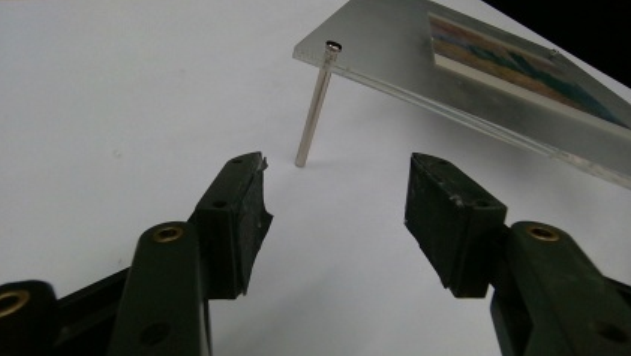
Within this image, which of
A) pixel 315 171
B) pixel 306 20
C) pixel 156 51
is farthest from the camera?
pixel 306 20

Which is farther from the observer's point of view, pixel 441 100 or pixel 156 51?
pixel 156 51

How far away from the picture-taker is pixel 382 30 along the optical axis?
8.06 inches

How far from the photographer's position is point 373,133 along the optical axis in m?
0.225

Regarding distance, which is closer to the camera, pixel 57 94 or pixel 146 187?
pixel 146 187

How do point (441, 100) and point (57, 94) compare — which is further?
point (57, 94)

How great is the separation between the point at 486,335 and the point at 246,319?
0.110 m

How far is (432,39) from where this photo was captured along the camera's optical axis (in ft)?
0.733

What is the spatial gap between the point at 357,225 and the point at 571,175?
0.643 feet

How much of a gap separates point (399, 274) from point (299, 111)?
12.4 centimetres

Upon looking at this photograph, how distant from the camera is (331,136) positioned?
0.214 metres

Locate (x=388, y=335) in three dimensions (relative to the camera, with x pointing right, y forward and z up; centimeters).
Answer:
(3.2, 13.9, -6.8)

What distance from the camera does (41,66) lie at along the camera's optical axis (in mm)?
193

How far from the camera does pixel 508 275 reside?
0.238 feet

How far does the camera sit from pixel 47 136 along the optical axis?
163mm

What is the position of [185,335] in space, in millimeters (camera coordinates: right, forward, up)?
(-19, 48, -24)

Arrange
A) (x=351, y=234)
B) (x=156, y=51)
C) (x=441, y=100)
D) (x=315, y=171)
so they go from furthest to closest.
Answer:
(x=156, y=51) → (x=315, y=171) → (x=351, y=234) → (x=441, y=100)

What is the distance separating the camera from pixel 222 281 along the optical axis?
0.079 metres

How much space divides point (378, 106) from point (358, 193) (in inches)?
3.55

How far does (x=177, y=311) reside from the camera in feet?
0.172

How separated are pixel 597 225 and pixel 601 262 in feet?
0.111

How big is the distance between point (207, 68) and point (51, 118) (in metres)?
0.098

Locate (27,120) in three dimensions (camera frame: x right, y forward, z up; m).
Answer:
(-0.148, 0.167, 0.030)
